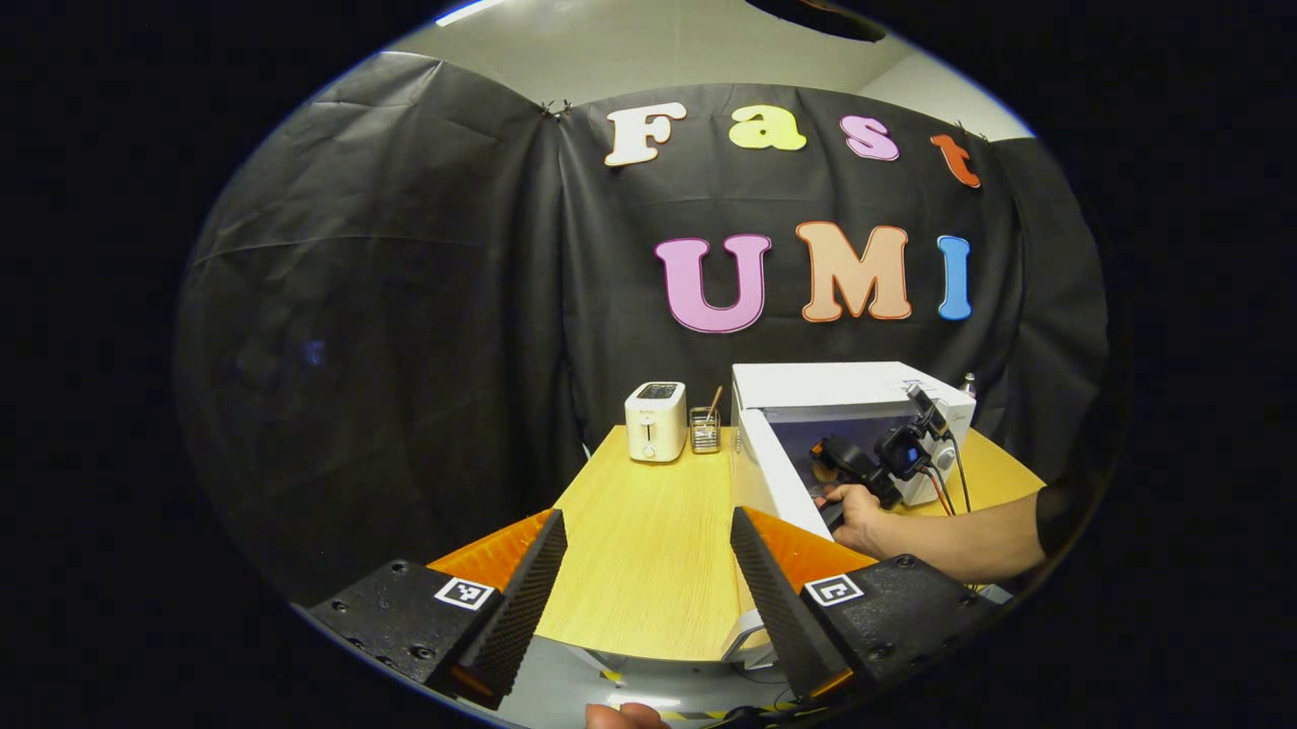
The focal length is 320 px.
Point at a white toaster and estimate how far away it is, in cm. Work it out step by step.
Position in the image: (655, 403)
Edges: (625, 422), (685, 422)
Apparent span = 685 - 625 = 60 px
Physical span: about 13.0 cm
Depth = focal length * physical span / apparent span = 320 * 13.0 / 60 = 69.3 cm
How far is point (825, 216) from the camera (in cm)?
68.1
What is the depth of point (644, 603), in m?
0.311
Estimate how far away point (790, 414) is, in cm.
39.9
